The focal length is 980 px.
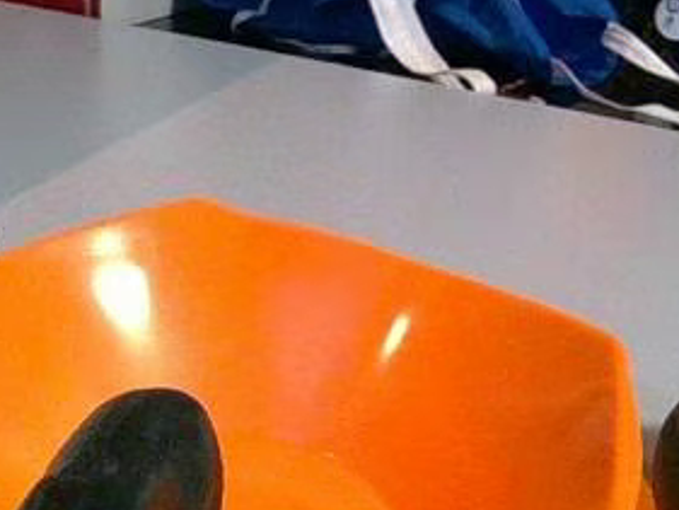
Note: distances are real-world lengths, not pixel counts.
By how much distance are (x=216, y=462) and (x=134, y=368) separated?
0.616 ft

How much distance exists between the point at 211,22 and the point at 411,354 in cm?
71.5

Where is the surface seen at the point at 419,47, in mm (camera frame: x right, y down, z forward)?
(66, -171, 828)

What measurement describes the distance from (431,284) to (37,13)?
63.6 centimetres

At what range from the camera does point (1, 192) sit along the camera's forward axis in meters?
0.468

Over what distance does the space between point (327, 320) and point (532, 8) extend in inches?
25.31

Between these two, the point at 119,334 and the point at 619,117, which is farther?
the point at 619,117

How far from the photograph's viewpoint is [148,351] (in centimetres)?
28.6

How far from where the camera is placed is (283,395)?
0.289 metres

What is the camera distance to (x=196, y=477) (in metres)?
0.092

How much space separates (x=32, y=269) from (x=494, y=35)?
2.124 feet

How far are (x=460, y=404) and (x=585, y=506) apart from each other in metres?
0.069

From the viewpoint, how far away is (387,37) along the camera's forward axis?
32.55 inches

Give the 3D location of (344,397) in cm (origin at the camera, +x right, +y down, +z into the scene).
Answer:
(0.1, 4.3, 28.7)

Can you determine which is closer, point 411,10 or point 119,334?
point 119,334

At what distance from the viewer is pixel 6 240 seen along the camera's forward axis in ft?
1.366

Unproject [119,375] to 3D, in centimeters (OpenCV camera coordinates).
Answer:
(-6.3, 3.5, 28.0)

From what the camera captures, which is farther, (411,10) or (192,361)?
(411,10)

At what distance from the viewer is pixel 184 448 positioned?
0.295 feet

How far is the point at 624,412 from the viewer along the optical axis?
0.230m

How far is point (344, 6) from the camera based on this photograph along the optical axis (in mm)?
843
